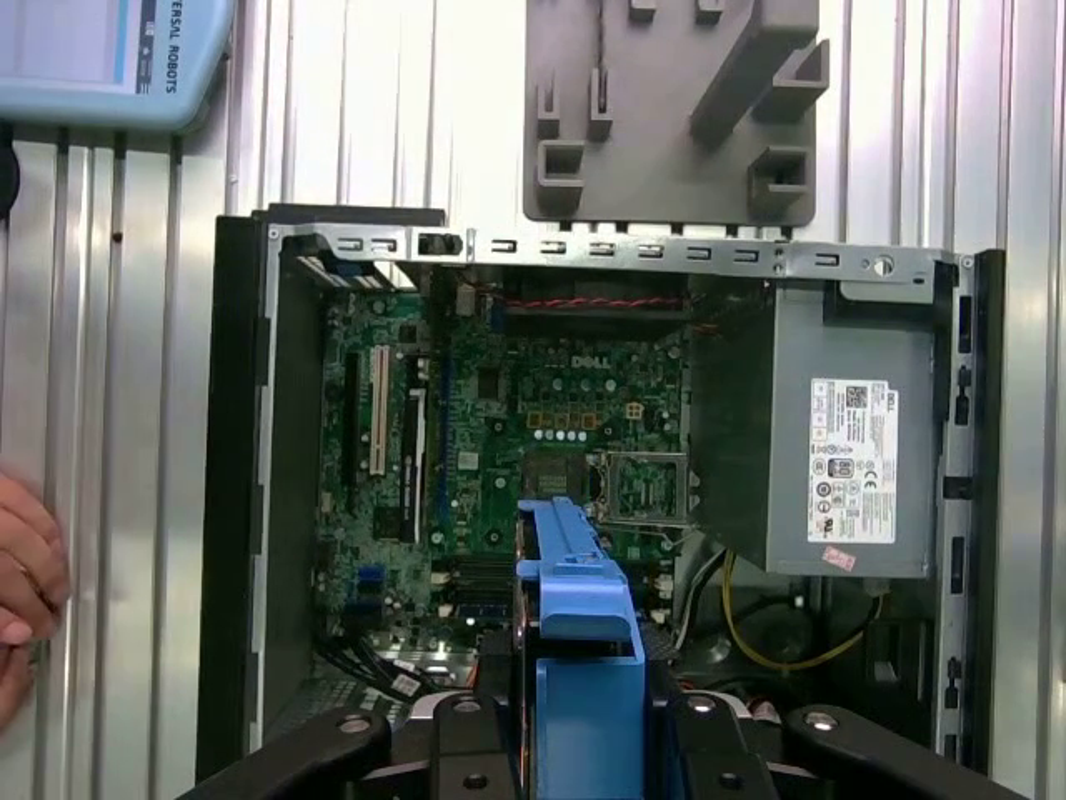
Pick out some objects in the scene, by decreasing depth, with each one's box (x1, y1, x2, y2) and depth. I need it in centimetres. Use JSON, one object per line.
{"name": "dark grey plastic fixture", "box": [523, 0, 829, 227], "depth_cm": 46.6}
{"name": "light blue tablet device", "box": [0, 0, 235, 132], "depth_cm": 43.4}
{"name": "green motherboard", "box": [315, 287, 690, 650], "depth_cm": 40.3}

